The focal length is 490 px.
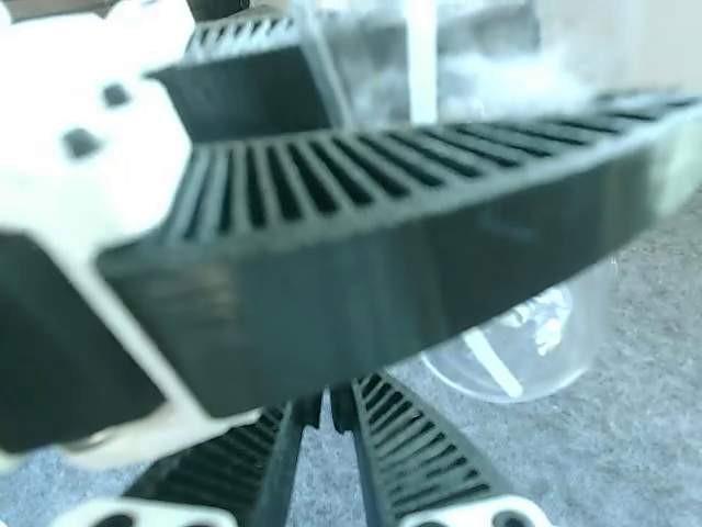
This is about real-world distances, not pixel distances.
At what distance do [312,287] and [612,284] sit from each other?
29.5cm

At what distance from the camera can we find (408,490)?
82 millimetres

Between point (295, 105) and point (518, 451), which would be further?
point (518, 451)

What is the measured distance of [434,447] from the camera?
0.299 feet

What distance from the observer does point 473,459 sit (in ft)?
0.29

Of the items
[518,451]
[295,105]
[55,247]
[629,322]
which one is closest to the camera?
[55,247]

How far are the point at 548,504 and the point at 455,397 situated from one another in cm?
6.0

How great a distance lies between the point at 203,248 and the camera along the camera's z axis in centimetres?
4.2

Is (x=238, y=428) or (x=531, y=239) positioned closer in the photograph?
(x=531, y=239)

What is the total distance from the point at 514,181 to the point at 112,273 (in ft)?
0.12

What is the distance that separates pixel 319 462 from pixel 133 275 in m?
0.20

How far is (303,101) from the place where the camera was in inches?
3.66

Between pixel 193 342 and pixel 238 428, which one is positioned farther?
pixel 238 428

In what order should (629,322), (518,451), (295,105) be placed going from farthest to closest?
(629,322)
(518,451)
(295,105)

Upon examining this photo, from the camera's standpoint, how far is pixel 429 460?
8.8 centimetres

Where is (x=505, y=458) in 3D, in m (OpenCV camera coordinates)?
(0.063, 0.087, 0.222)

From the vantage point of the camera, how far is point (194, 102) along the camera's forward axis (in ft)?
0.27

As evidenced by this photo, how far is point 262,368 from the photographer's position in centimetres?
4.7

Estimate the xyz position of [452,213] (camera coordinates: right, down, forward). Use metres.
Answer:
(0.008, -0.005, 0.045)

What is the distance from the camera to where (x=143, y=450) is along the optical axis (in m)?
0.06

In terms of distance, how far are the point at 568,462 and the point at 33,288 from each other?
0.754 ft

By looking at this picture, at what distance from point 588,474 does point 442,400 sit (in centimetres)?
7.0

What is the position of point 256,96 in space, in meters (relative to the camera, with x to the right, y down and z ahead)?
(-0.019, -0.030, 0.088)
